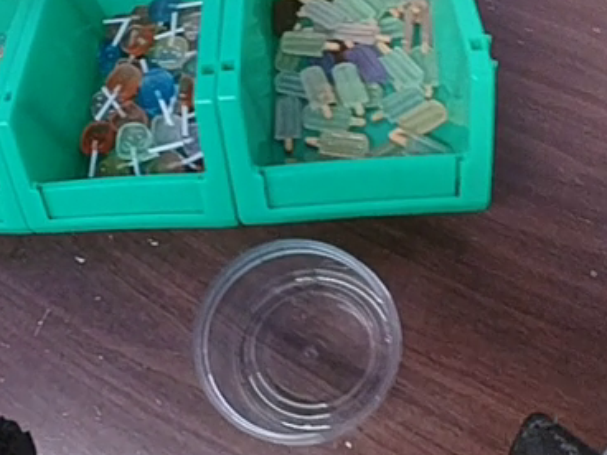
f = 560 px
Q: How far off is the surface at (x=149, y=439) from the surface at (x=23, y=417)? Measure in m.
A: About 0.079 meters.
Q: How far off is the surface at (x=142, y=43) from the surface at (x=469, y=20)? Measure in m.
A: About 0.204 meters.
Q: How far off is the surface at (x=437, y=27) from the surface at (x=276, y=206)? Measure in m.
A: About 0.139 meters.
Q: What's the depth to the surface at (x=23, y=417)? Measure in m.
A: I'd estimate 0.280 meters.
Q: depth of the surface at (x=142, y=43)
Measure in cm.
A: Around 33.0 centimeters.
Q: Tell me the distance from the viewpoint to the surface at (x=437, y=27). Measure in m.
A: Roughly 0.295 meters.
